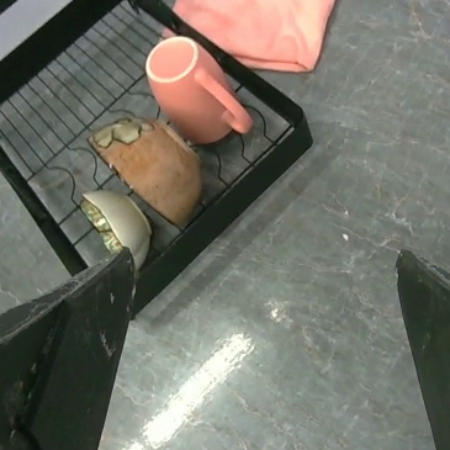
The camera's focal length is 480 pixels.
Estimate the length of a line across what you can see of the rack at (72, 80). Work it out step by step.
Actual size ≈ 28.8 cm
Opposite edges: (34, 217), (215, 46)
Size in the image = √((215 - 34)² + (217 - 46)²) = 249 px
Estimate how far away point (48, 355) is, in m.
0.09
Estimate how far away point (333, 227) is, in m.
0.51
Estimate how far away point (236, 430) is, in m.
0.45
